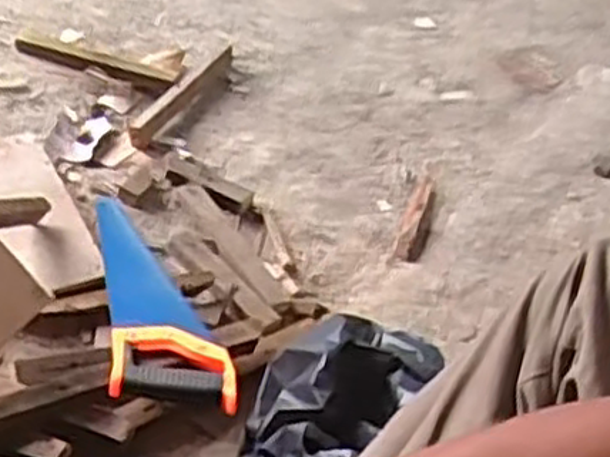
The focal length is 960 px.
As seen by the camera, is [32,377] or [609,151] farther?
[609,151]

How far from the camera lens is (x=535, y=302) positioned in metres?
0.656

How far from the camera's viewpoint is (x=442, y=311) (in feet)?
3.804

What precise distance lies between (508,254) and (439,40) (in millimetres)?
503

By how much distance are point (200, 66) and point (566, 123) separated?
0.549 metres

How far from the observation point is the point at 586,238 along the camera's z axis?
1.302 m

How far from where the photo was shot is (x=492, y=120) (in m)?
1.492

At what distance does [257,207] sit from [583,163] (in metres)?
0.486

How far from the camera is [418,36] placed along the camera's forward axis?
1.636 m

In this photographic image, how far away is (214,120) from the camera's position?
4.560 ft

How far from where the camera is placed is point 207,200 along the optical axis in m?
1.222

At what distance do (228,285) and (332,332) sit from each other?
194 mm

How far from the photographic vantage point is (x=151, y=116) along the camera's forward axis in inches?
53.86

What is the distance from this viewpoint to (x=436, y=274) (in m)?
1.203

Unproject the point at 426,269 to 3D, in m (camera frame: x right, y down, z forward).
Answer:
(0.144, 0.052, 1.206)

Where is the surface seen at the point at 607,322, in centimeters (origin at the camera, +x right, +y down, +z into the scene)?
(17.3, 5.6, 59.2)

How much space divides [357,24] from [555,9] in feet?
1.229

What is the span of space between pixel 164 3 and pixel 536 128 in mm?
627

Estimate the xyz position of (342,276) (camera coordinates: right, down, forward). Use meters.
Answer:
(0.043, 0.060, 1.192)
